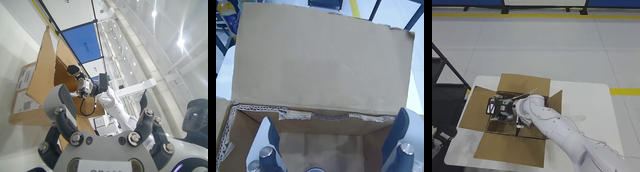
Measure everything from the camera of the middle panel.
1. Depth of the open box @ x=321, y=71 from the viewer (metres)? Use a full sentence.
Along the camera's viewing axis, the open box @ x=321, y=71 is 0.165 metres out.
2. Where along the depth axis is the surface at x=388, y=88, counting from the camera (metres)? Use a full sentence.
From the lens, the surface at x=388, y=88 is about 0.165 metres away.
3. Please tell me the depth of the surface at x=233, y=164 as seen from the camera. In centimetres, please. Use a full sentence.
Measured from the camera, the surface at x=233, y=164 is 14.6 centimetres away.
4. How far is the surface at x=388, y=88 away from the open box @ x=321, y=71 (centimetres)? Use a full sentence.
A string stretched from the surface at x=388, y=88 to the open box @ x=321, y=71 would measure 9.5 centimetres.
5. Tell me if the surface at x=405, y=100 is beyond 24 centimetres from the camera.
no
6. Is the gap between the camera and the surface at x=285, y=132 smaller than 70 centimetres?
yes
